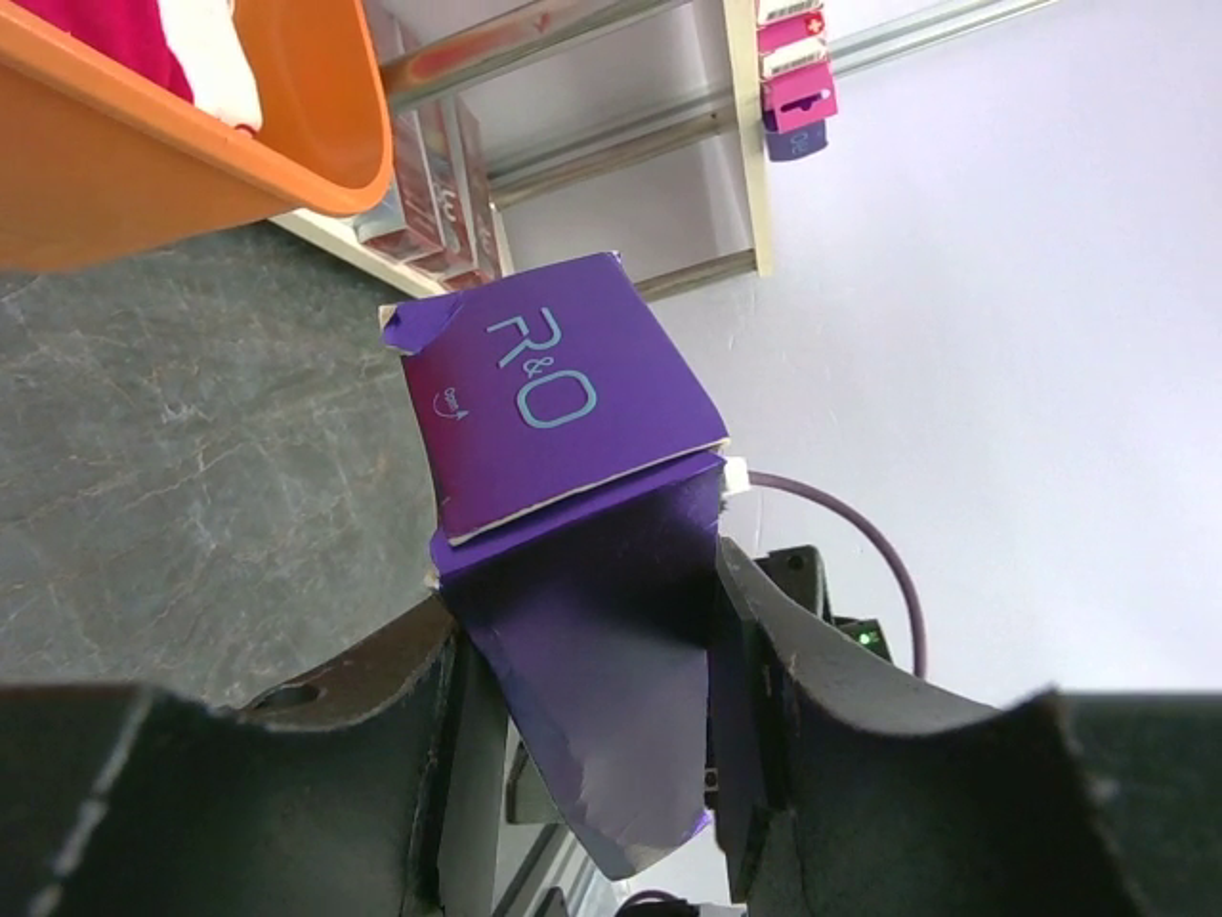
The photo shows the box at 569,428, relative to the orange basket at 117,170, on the right.
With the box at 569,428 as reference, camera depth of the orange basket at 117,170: farther.
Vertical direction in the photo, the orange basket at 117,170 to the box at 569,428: down.
